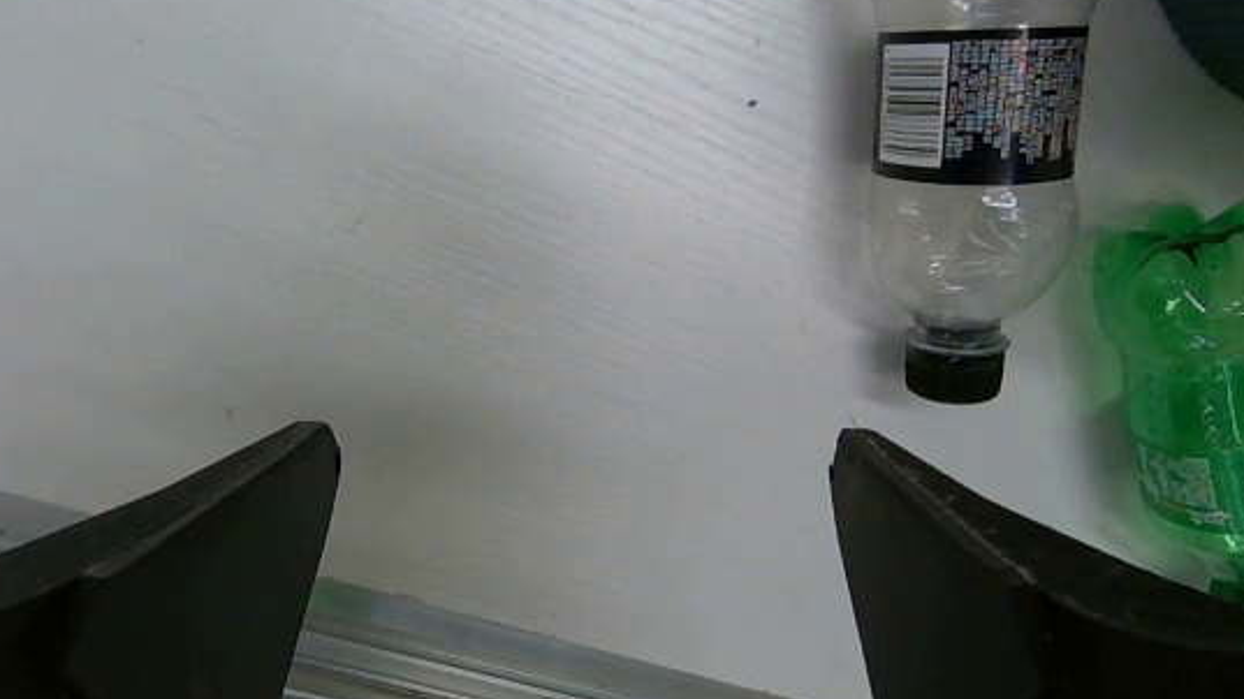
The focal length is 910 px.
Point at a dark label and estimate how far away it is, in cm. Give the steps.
Location: (978, 105)
Endpoints: (879, 106), (1080, 106)
Apparent span = 1080 - 879 = 201 px
True span: about 5.3 cm
Depth = focal length * true span / apparent span = 910 * 5.3 / 201 = 24.0 cm
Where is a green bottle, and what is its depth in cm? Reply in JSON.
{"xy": [1210, 302], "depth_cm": 27.0}
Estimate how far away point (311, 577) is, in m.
0.142
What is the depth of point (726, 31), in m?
0.277
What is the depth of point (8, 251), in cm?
26.2
